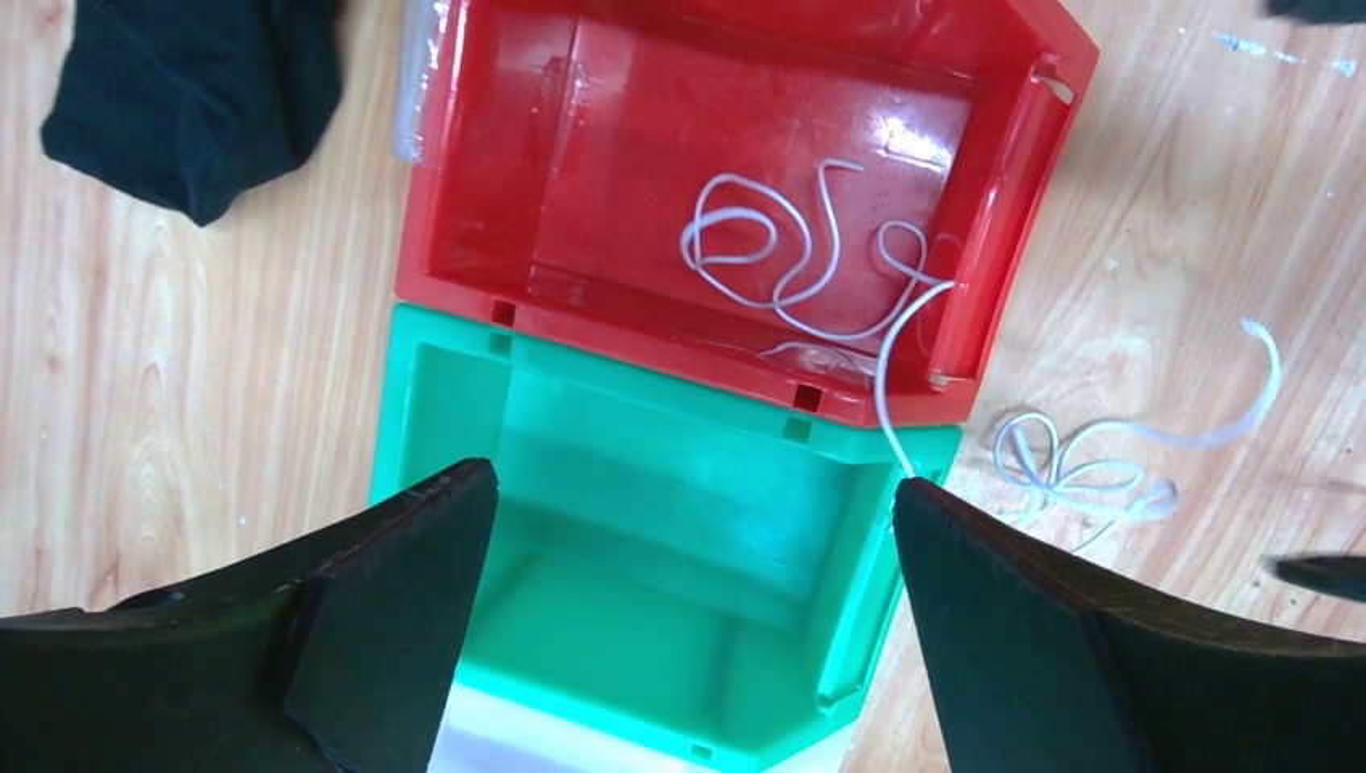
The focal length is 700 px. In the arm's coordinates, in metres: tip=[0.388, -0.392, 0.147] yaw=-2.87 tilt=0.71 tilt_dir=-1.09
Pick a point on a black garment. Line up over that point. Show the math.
Black garment: pixel (202, 81)
Going straight down, the gripper lands at: (724, 428)
Offset right in the image ~ -0.174 m
Offset up in the image ~ 0.100 m
Image right, in the arm's axes = (cos(yaw), sin(yaw)) = (cos(-2.87), sin(-2.87)) = (-0.963, -0.268)
Image up, in the arm's axes = (-sin(yaw), cos(yaw)) = (0.268, -0.963)
Move = offset right * image right + offset up * image up = -0.174 * (-0.963, -0.268) + 0.100 * (0.268, -0.963) = (0.194, -0.050) m
Goal = tip + move = (0.388, -0.392) + (0.194, -0.050) = (0.582, -0.442) m
Distance to move = sqrt(0.194**2 + (-0.050)**2) = 0.200 m
Lined up already (within 0.02 m)? 0.200 >= 0.02, so no
